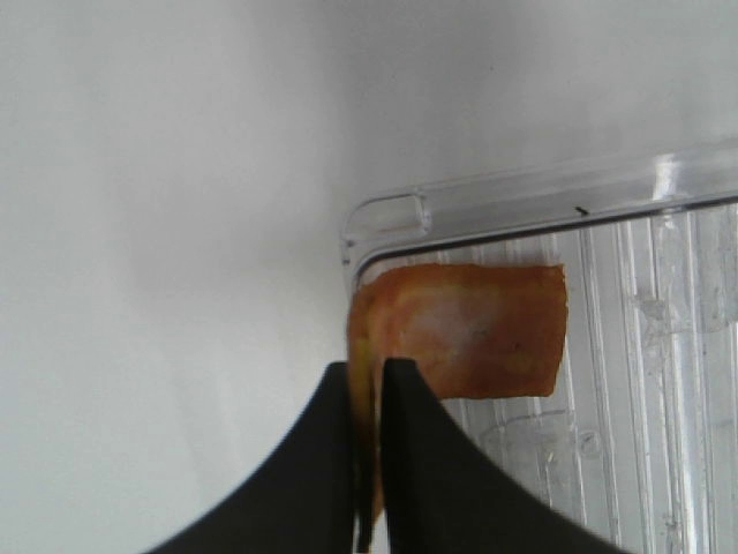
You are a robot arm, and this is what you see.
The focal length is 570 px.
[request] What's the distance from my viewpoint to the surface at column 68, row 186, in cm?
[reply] 17.5 cm
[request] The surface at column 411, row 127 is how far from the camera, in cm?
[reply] 17.4 cm
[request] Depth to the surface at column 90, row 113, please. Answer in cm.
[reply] 17.1 cm
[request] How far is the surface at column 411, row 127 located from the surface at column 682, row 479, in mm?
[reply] 152 mm
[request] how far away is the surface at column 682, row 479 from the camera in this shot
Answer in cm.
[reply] 19.7 cm
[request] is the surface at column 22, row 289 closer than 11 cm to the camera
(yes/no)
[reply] no
